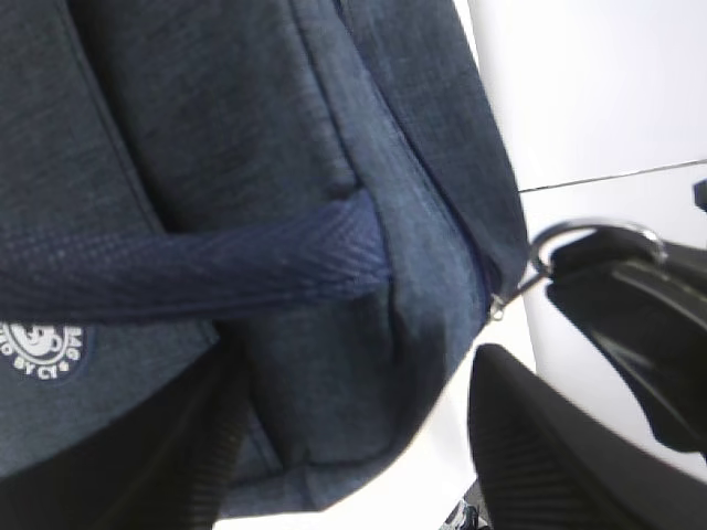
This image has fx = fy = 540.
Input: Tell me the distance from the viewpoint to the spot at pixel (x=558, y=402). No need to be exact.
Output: The depth is 9 cm.
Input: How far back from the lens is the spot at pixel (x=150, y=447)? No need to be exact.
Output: 7 cm from the camera.
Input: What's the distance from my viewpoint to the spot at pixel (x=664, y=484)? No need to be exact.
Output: The camera is 7 cm from the spot at pixel (x=664, y=484).
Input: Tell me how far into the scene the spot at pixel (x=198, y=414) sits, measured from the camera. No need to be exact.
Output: Depth: 8 cm.
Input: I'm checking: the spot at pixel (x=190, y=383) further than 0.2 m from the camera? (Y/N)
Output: N
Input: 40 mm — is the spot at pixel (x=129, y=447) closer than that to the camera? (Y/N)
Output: N
